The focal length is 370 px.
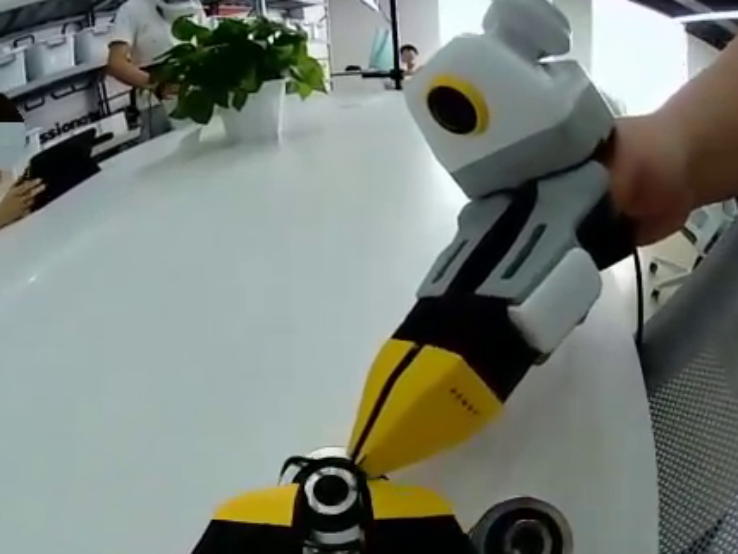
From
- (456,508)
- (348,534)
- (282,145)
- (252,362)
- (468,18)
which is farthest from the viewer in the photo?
(468,18)

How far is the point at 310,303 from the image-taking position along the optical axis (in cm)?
23.9

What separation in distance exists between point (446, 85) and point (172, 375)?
204 millimetres

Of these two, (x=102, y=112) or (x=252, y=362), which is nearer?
(x=252, y=362)

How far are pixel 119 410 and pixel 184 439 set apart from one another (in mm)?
53

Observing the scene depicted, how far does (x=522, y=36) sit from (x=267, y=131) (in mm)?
682

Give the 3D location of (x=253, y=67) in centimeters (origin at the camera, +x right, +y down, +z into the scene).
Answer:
(-20.6, -39.9, 58.1)

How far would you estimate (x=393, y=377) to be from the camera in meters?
0.12

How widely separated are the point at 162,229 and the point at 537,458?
1.328 feet

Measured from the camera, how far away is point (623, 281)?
0.864 ft

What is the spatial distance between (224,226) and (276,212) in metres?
0.06

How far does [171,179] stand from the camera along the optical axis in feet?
1.76

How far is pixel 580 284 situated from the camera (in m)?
0.10

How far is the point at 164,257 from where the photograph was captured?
30.5 centimetres

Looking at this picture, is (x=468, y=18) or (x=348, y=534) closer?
(x=348, y=534)

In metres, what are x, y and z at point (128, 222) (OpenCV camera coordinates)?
(-0.306, -0.079, 0.393)

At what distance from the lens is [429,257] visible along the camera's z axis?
286mm

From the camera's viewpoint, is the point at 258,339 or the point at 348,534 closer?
the point at 348,534

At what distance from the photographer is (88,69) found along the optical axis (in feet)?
4.47

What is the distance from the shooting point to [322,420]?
0.532ft

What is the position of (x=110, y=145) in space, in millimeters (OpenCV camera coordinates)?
(-1556, -872, 1736)

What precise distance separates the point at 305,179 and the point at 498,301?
39.4 centimetres

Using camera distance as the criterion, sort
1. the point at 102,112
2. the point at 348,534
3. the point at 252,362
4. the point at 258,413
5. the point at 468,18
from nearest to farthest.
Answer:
1. the point at 348,534
2. the point at 258,413
3. the point at 252,362
4. the point at 102,112
5. the point at 468,18
